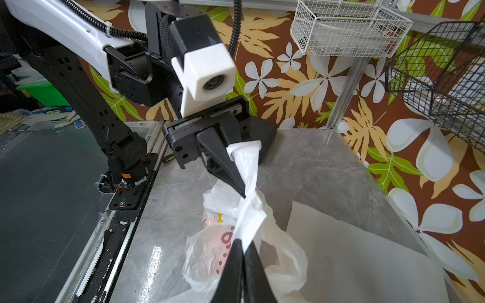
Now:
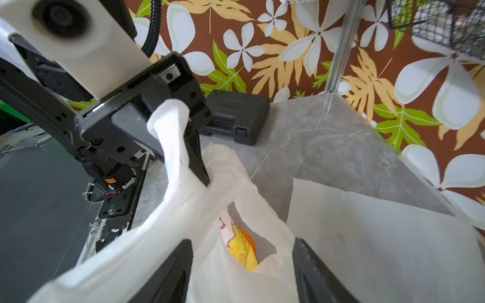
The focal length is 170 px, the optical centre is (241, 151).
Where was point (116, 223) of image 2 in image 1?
[125, 216]
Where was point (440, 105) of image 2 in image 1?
[422, 159]
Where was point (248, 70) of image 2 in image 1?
[262, 97]
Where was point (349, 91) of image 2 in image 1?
[347, 131]
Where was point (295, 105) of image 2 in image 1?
[299, 135]
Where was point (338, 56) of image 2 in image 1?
[341, 99]
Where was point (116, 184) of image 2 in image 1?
[129, 180]
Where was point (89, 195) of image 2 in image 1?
[100, 186]
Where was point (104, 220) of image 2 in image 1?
[113, 211]
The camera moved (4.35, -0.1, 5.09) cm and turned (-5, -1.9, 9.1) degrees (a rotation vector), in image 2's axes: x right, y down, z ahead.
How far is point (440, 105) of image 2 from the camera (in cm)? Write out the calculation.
In image 1: (422, 159)
Lens distortion: small
Corrected for the turn = (422, 159) rotated by (5, 1.9, -9.1) degrees = (434, 114)
Parallax in y = 114 - 105 = 9 px, too small to triangulate
Depth ≈ 38.0 cm
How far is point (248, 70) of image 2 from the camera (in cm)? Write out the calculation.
In image 1: (262, 97)
Lens distortion: small, but non-square pixels can throw off triangulation
Depth ≈ 64.0 cm
